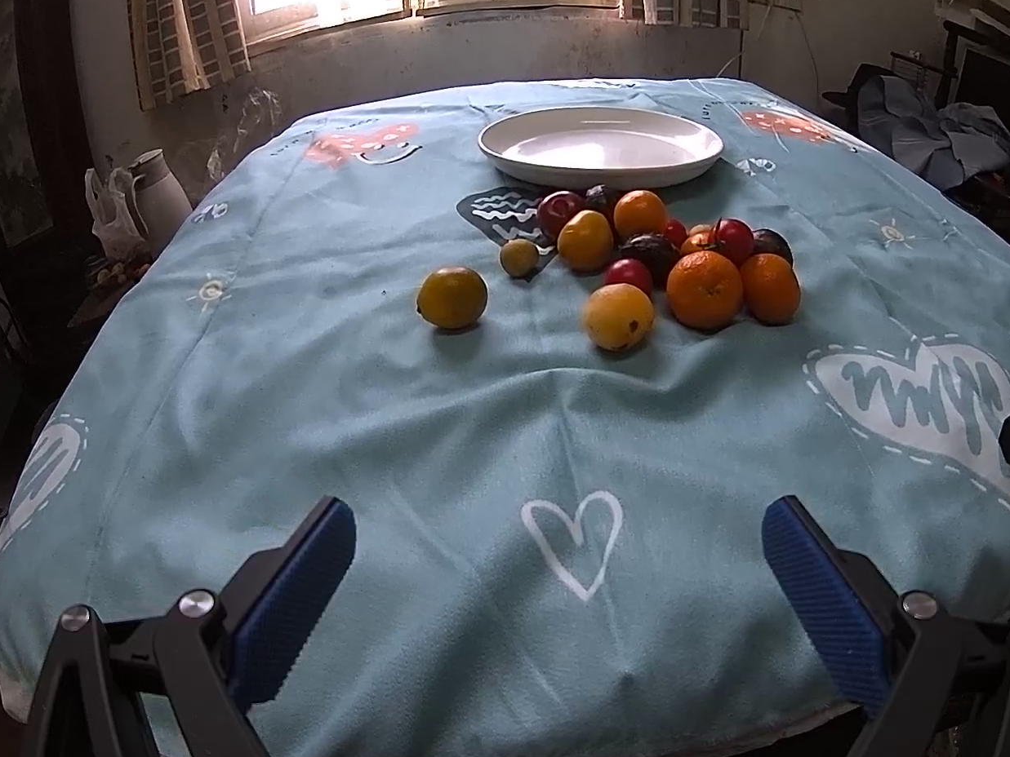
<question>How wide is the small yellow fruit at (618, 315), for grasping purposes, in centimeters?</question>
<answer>roughly 3.9 cm</answer>
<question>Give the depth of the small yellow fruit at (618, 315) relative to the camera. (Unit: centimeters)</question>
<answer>roughly 26.5 cm</answer>
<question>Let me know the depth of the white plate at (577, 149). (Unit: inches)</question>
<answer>roughly 20.3 in</answer>
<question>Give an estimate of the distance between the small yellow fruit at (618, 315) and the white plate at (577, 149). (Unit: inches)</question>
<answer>roughly 12.7 in</answer>
